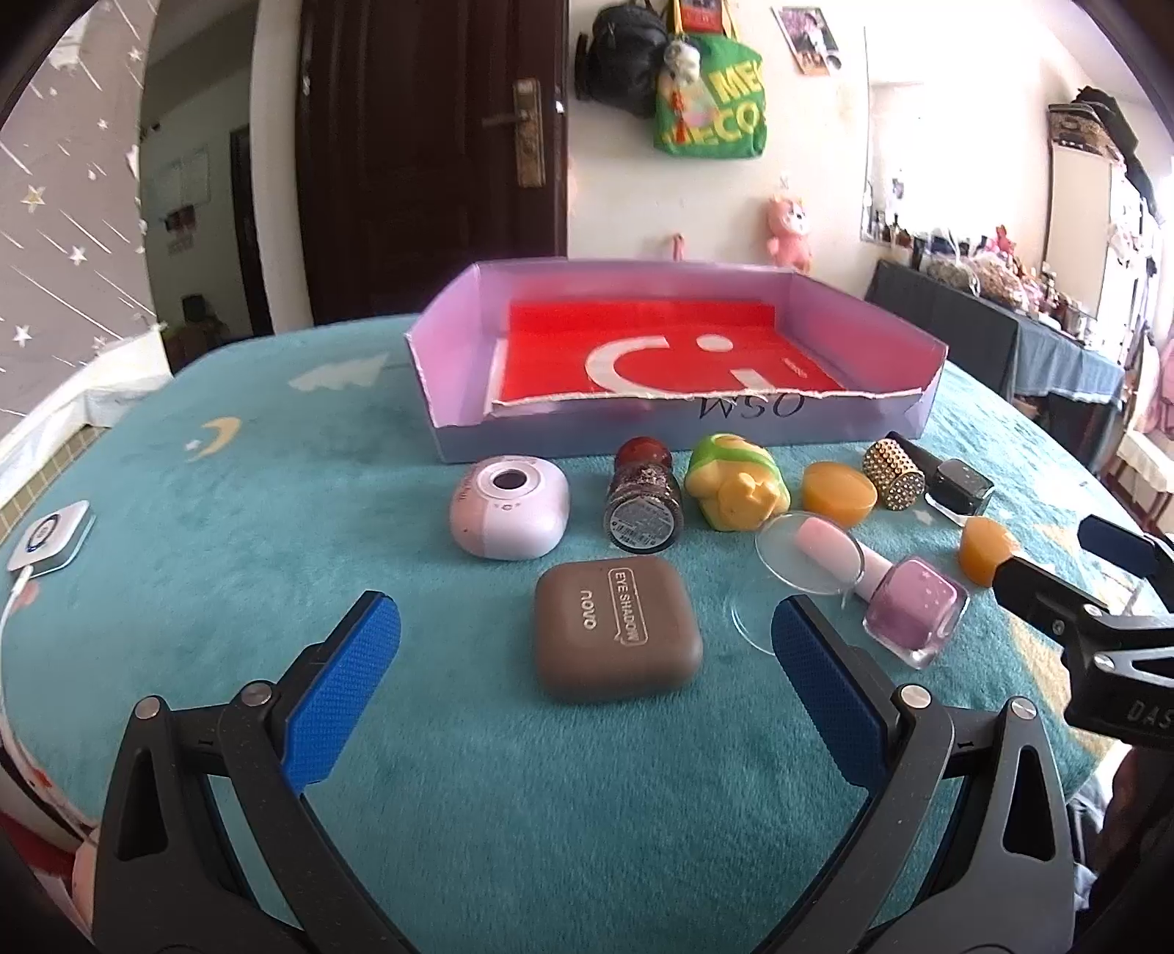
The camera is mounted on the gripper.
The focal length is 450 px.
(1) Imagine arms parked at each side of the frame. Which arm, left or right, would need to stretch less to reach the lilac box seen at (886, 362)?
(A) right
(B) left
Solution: A
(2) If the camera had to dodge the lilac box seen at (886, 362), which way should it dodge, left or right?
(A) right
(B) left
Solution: B
